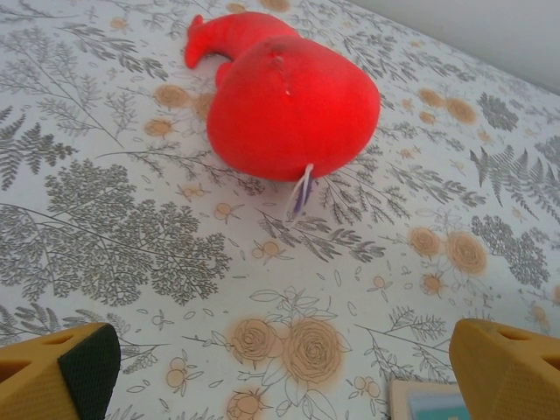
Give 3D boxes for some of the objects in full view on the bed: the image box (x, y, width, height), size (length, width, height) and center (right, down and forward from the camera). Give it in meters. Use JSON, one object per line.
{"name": "red plush toy", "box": [185, 12, 196, 183], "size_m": [0.217, 0.101, 0.100], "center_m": [-0.025, -0.109, 0.276]}

